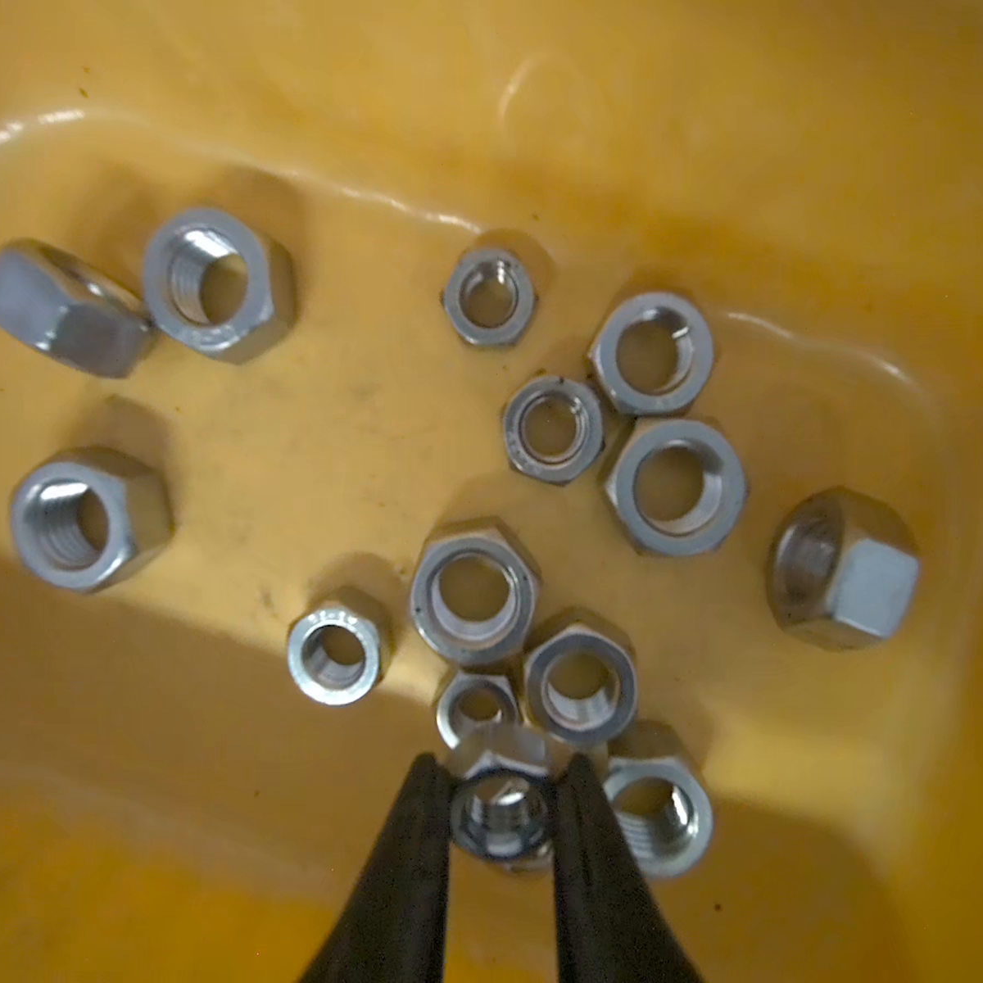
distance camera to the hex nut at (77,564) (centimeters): 10.8
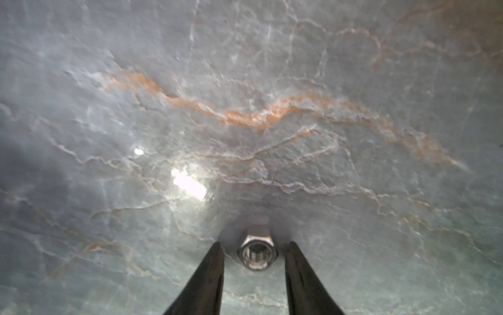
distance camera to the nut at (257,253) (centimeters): 9.3
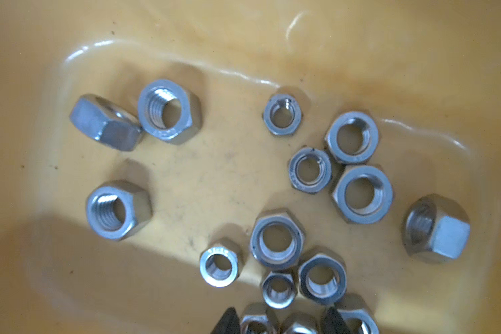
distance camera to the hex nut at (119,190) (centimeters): 10.3
